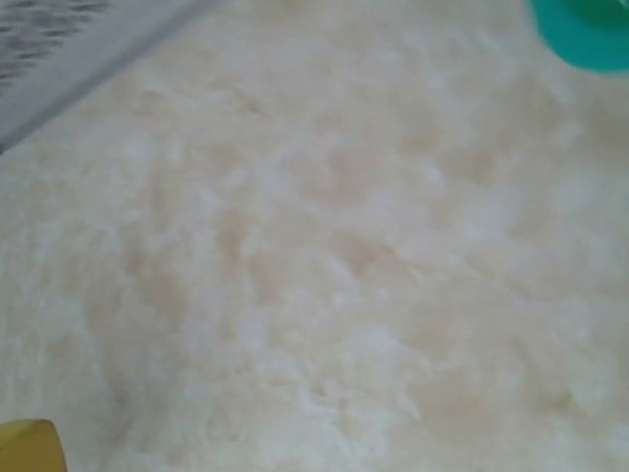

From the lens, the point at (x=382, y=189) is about 14.8 in away.
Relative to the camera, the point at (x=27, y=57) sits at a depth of 26.9 in.
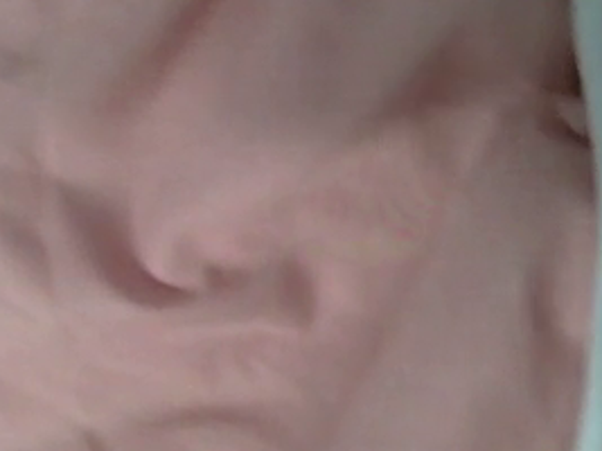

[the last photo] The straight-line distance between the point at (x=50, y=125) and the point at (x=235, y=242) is 2.3 in.
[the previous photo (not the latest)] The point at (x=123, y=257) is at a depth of 22.5 in.
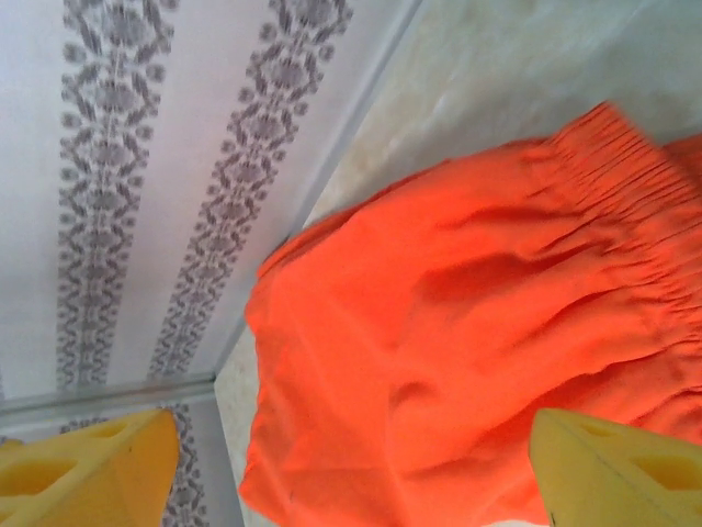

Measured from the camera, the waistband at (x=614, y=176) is 7.5 in away.
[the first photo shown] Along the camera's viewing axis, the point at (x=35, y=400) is 25.4 in out.
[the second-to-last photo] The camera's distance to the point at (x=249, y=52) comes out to 7.6 in.
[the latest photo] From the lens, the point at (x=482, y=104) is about 11.7 in away.
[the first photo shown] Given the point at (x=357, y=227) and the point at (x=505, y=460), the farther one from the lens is the point at (x=357, y=227).
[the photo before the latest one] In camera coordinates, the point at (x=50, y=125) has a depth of 8.5 in.
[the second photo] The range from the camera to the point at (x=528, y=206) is 6.8 in.
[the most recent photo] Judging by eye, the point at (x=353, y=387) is 15.1 in from the camera.
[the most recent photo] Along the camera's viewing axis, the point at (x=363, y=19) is 14.5 in out.
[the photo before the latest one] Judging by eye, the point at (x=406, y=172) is 7.2 in from the camera.
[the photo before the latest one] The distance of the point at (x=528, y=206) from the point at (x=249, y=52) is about 2.6 in.
